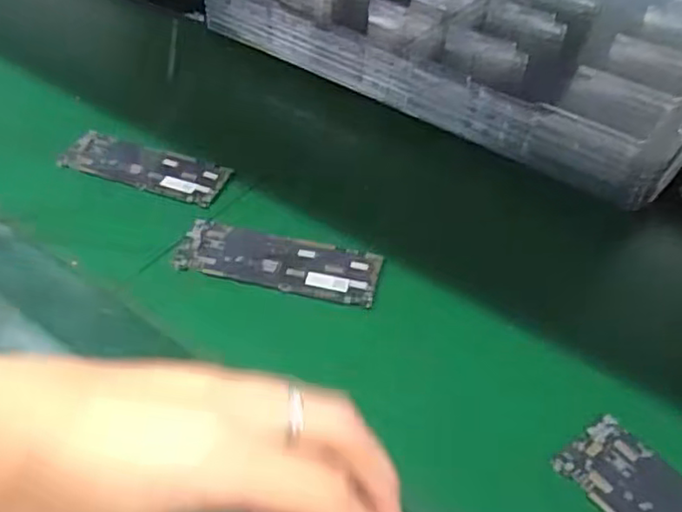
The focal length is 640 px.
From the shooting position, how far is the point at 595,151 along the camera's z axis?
0.441 meters

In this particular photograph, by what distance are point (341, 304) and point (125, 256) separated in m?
0.138

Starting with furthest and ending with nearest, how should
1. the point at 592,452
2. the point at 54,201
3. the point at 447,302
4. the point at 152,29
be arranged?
the point at 152,29 > the point at 54,201 > the point at 447,302 > the point at 592,452

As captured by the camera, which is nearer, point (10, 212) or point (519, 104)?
point (10, 212)

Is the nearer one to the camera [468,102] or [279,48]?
[468,102]

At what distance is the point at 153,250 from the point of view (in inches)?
15.63

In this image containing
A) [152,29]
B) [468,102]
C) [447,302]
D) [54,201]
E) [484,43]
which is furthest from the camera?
[152,29]

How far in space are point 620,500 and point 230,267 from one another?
0.780 feet

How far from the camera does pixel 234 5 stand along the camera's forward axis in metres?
0.602

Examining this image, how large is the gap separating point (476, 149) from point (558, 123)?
0.058 m

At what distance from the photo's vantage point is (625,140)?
0.435 meters

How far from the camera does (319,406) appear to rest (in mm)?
227

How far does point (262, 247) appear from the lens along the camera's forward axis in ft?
1.332

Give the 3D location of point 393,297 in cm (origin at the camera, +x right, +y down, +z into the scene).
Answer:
(3.0, 2.4, 37.9)

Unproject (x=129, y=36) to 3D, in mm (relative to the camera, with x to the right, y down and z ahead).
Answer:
(-227, -233, 672)

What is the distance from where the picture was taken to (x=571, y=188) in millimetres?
453

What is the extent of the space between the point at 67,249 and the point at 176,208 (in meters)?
0.077

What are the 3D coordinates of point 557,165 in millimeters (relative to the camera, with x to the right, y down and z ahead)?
(145, -61, 454)

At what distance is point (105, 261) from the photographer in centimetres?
38.9

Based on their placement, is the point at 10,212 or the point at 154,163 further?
the point at 154,163

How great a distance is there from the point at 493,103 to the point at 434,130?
4.7 cm

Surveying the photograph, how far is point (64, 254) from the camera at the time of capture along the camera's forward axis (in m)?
0.386

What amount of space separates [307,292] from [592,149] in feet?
0.700
